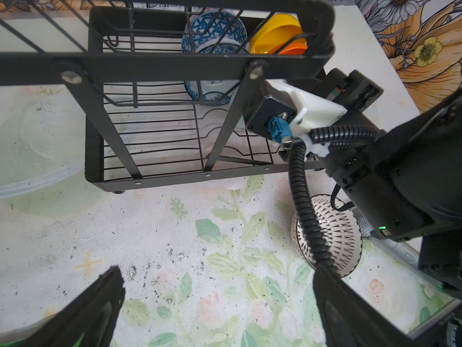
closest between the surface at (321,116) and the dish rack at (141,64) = the dish rack at (141,64)
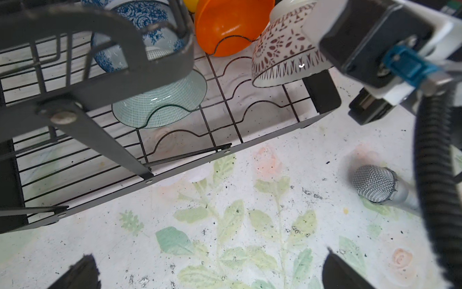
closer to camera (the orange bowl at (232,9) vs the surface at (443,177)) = the surface at (443,177)
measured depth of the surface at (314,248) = 32.7 centimeters
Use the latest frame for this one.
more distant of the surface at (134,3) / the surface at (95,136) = the surface at (134,3)
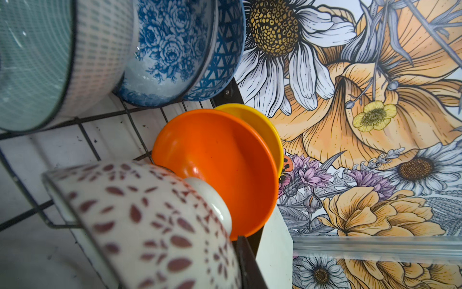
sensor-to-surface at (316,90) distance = 32.7 centimeters
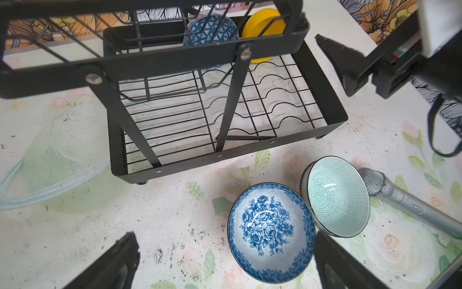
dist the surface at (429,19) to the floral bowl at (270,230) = 27.9 centimeters
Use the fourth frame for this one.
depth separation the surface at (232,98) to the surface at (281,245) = 11.1 centimeters
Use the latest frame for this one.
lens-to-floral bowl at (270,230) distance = 28.9 centimeters
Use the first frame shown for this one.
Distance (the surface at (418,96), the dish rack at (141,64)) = 77.9 centimeters
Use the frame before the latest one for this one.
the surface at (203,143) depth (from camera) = 15.3 centimeters
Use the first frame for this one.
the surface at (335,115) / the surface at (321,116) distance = 1.6 centimeters
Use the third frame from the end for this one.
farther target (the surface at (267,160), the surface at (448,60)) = the surface at (267,160)
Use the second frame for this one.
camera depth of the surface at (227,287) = 29.7 centimeters
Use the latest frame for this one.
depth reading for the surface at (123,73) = 10.9 centimeters
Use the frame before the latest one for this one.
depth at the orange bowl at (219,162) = 16.4 centimeters
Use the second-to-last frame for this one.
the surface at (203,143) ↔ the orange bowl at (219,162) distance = 2.5 centimeters
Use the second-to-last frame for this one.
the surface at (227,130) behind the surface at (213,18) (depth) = 3.5 centimeters
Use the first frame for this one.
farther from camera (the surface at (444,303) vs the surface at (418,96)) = the surface at (418,96)
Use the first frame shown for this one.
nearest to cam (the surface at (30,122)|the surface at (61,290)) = the surface at (61,290)
